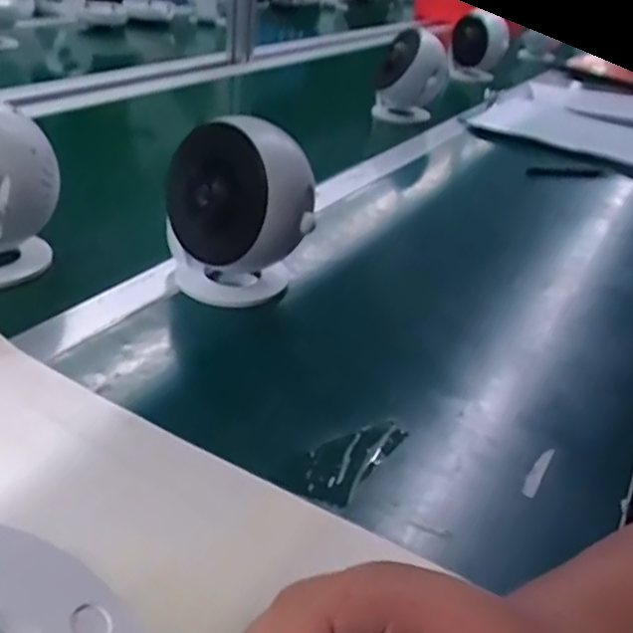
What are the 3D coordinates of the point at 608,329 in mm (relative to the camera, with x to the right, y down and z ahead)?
(242, 11, 544)

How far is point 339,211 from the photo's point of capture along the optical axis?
68.6cm

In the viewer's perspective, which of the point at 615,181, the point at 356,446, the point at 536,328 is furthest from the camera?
the point at 615,181

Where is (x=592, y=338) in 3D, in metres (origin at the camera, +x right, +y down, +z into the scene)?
(0.220, 0.018, 0.524)

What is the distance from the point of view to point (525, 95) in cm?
113.7

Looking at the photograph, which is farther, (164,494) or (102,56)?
(102,56)

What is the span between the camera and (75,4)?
134.0 centimetres

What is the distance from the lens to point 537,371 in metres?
0.466

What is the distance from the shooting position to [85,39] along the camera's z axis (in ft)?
4.589

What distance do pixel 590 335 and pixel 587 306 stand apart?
6.1cm

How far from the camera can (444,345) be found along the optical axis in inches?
18.95

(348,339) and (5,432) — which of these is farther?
(348,339)

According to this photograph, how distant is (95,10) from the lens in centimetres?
133.2

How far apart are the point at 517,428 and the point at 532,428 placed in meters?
0.011

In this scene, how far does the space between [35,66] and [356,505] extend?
143.7cm

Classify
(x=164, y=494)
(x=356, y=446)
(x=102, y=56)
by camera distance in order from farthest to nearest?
(x=102, y=56) > (x=356, y=446) > (x=164, y=494)

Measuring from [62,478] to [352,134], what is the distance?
0.872m

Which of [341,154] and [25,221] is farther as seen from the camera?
[341,154]

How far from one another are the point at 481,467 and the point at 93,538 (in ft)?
0.714

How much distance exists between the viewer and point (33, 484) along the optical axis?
0.343 m

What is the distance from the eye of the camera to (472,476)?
0.382 m

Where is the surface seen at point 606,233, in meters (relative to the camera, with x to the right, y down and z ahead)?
(0.311, -0.089, 0.707)

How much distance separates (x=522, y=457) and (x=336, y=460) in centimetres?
11.5
